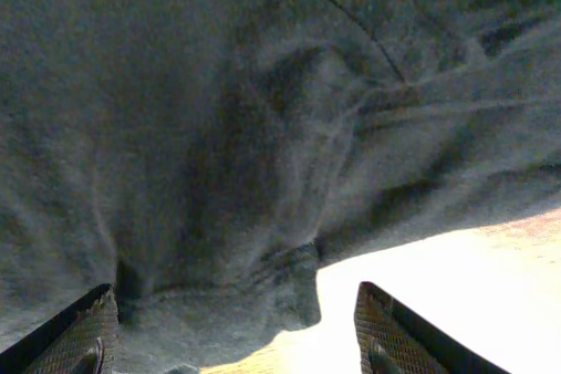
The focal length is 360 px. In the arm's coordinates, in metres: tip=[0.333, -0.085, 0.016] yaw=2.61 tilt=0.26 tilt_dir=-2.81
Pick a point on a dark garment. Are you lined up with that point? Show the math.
Dark garment: at (173, 136)
Spot straight below the gripper: (225, 262)
Error right in the image ≈ -0.015 m
Error up in the image ≈ 0.041 m
Image right, in the arm's axes = (cos(yaw), sin(yaw)) = (cos(2.61), sin(2.61)) = (-0.862, 0.507)
Image up, in the arm's axes = (-sin(yaw), cos(yaw)) = (-0.507, -0.862)
Move = error right × image right + error up × image up = -0.015 × (-0.862, 0.507) + 0.041 × (-0.507, -0.862) = (-0.008, -0.043) m
Target = tip + move = (0.333, -0.085) + (-0.008, -0.043) = (0.325, -0.128) m
Length of the move = √((-0.008)² + (-0.043)²) = 0.044 m
Lined up (within 0.02 m)? 0.044 ≥ 0.02, so no
